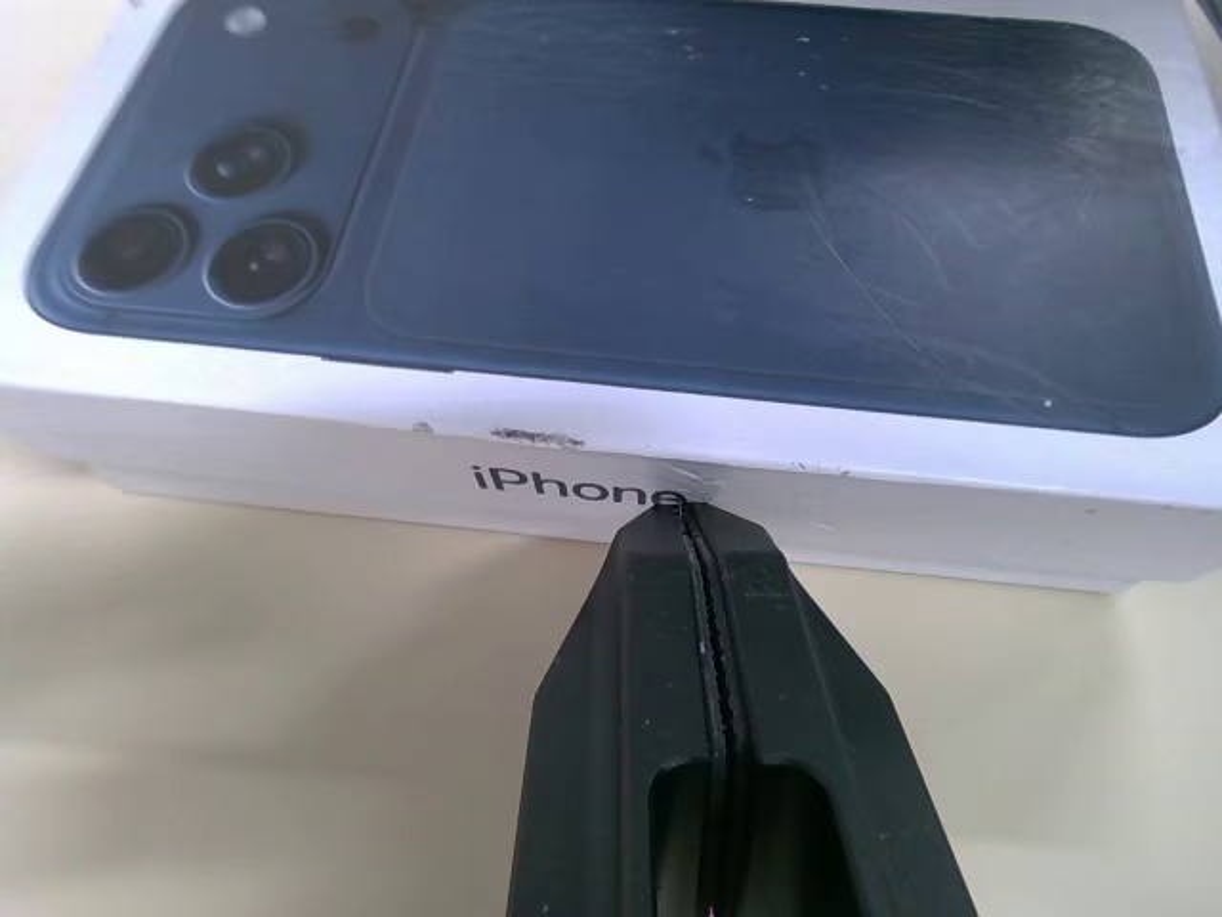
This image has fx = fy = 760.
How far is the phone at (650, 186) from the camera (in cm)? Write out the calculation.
Physical size ~ 15.3 cm
Edge pixels: (104, 135), (1198, 239)
Apparent size = sqrt((1198 - 104)**2 + (239 - 135)**2) = 1099 px
Depth = focal length * physical size / apparent size = 760 * 15.3 / 1099 = 10.6 cm
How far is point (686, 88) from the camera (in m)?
0.109
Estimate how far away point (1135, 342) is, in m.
0.091
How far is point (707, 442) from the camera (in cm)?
8.6
